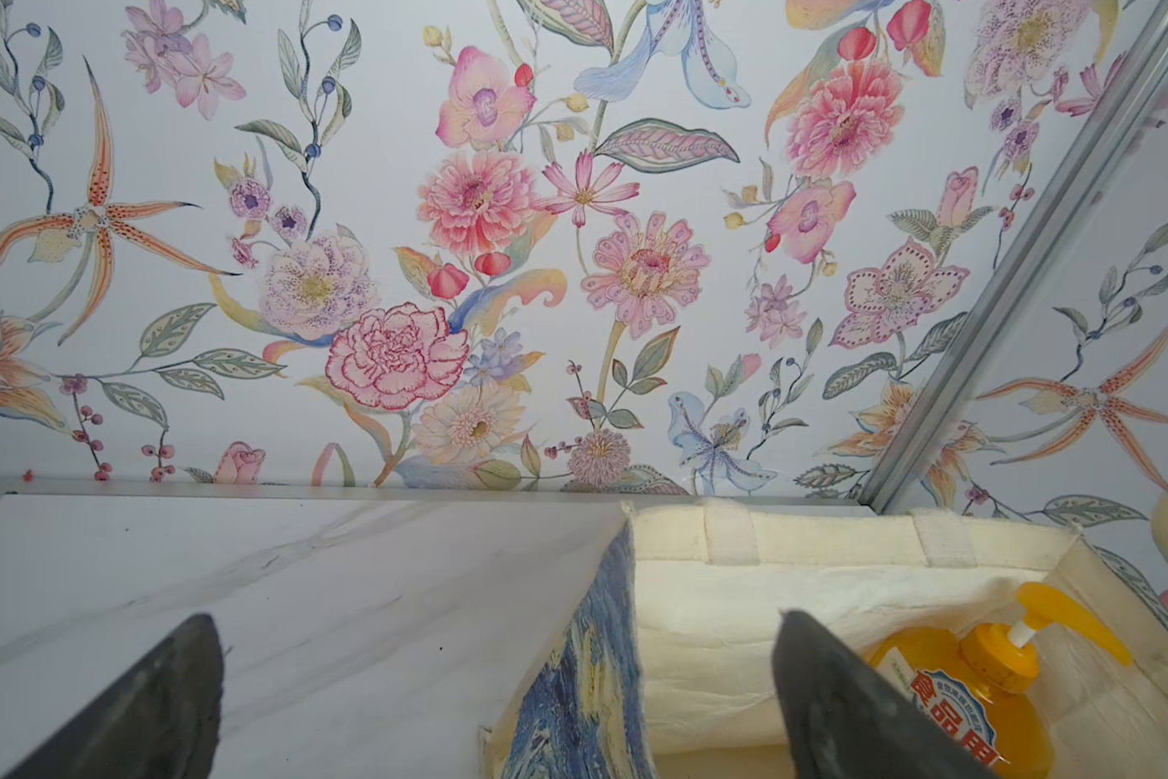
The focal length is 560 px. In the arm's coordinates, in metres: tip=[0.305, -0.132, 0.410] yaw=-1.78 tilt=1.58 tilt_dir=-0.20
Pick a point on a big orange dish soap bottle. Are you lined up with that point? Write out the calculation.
Big orange dish soap bottle: at (966, 679)
Going straight down, the gripper lands: below the picture
Gap right in the picture ≈ 0.347 m
Gap up in the picture ≈ 0.167 m
Picture right, in the arm's axes = (cos(yaw), sin(yaw)) = (cos(-1.78), sin(-1.78)) = (-0.208, -0.978)
Picture up, in the arm's axes = (-sin(yaw), cos(yaw)) = (0.978, -0.208)
Move = gap right × picture right + gap up × picture up = 0.347 × (-0.208, -0.978) + 0.167 × (0.978, -0.208) = (0.091, -0.374) m
New position = tip + move = (0.305, -0.132) + (0.091, -0.374) = (0.396, -0.506) m
Distance to move = √(0.091² + (-0.374)²) = 0.385 m
Lined up (within 0.02 m)? 0.385 ≥ 0.02, so no
